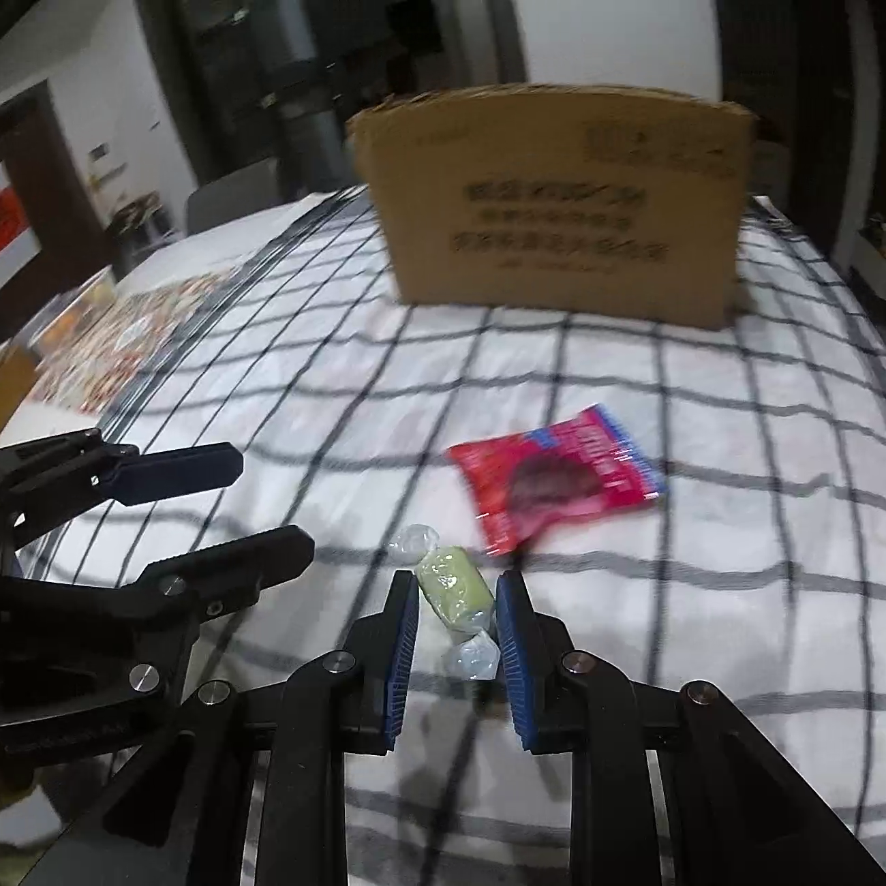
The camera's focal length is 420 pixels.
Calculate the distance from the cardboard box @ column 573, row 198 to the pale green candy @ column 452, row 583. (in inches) around 8.3 inches
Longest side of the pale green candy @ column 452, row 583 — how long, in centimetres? around 2.9 centimetres
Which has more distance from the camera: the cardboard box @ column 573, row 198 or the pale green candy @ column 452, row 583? the cardboard box
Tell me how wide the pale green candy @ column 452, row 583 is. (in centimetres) around 1.8 centimetres
